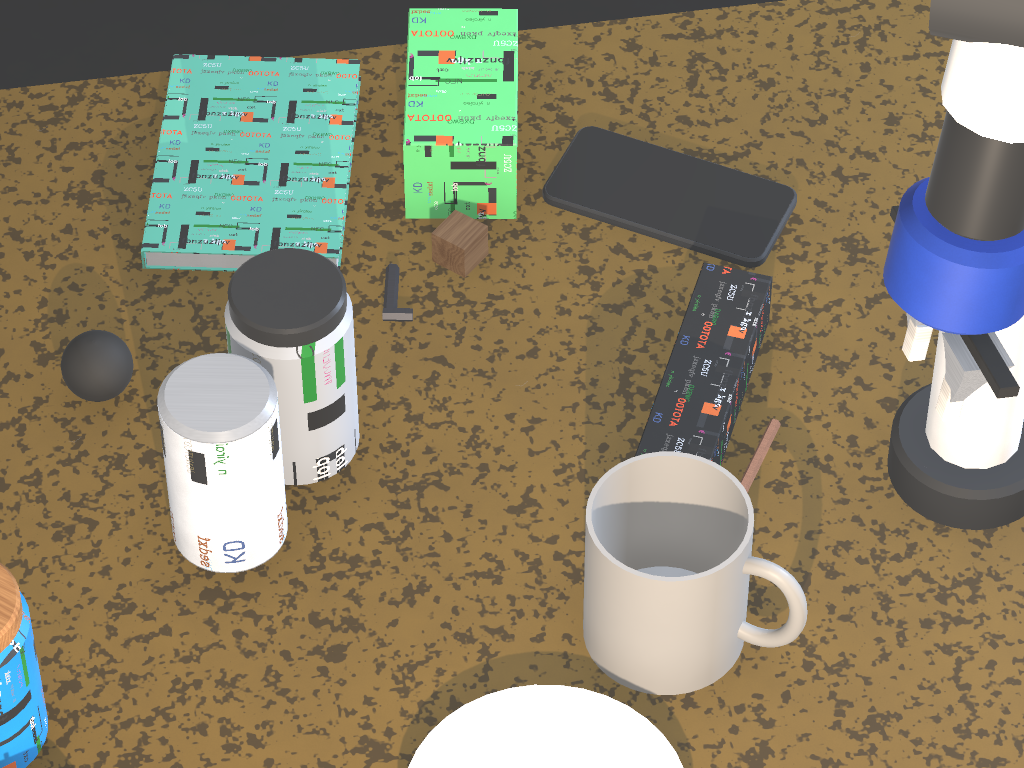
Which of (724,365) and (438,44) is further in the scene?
(438,44)

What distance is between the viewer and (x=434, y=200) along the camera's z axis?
6.932 ft

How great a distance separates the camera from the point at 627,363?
6.707 ft

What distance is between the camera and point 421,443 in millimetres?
2002

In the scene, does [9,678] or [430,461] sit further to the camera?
[430,461]

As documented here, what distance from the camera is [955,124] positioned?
1416mm

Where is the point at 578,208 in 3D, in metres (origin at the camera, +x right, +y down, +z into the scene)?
(0.042, -0.110, 2.122)

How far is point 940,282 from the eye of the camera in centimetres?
144.8

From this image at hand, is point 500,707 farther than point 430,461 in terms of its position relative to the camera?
No

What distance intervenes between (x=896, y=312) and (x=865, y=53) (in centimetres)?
23.2

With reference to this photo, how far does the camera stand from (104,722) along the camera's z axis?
1868mm

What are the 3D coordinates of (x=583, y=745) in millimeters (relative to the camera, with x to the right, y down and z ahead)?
(39, 197, 1847)

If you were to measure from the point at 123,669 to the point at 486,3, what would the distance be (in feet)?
6.00

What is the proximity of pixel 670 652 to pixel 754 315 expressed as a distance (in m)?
0.26

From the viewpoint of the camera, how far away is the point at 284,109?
2.17 meters

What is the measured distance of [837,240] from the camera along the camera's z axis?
6.932 ft

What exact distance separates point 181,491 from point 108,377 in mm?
134
